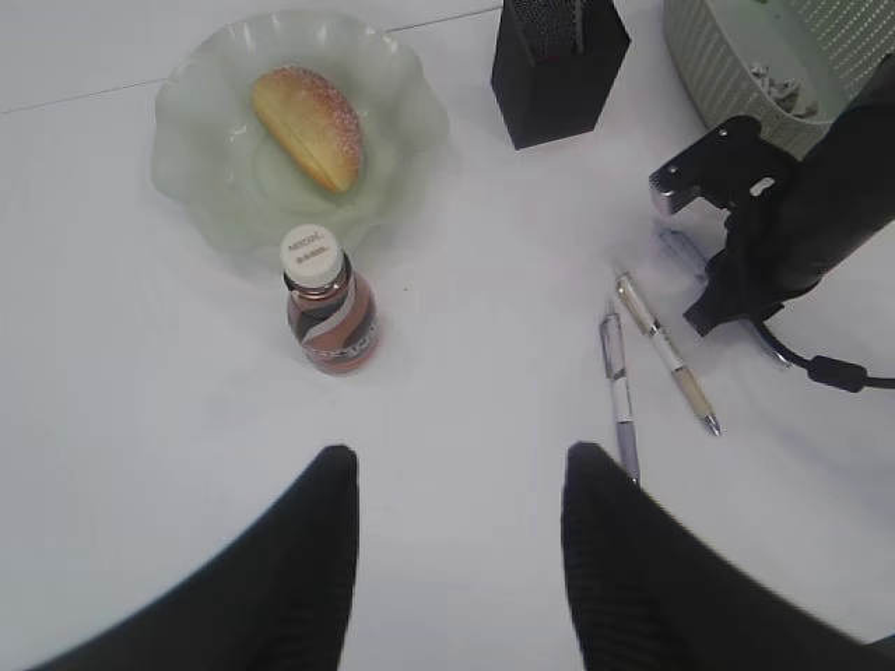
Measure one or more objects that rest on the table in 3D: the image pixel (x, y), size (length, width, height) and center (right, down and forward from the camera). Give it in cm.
- brown bottle: [332, 312], [4.7, 4.7, 16.5], [-7.2, -0.9, 43.8] cm

